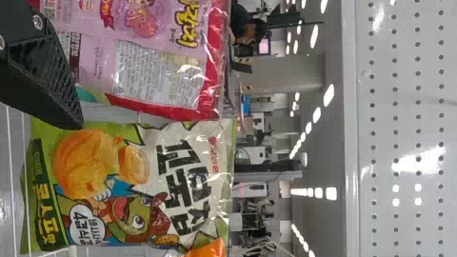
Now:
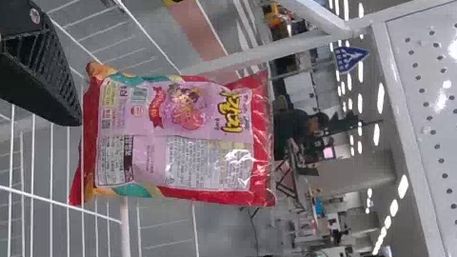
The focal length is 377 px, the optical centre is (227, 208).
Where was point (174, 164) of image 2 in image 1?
[124, 72]
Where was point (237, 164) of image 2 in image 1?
[188, 81]
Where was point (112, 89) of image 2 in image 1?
out of view
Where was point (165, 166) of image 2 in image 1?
[114, 73]
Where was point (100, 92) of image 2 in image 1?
out of view
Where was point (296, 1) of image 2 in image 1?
out of view
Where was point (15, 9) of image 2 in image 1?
on the gripper
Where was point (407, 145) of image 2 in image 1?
[345, 86]
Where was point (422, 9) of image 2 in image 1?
out of view
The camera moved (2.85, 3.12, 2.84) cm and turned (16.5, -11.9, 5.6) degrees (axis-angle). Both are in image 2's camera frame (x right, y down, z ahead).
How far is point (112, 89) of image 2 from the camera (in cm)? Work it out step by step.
In image 1: out of view, so can't triangulate
Estimated depth ≈ 42.4 cm
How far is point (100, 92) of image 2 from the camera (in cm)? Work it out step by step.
In image 1: out of view, so can't triangulate
Estimated depth ≈ 42.5 cm
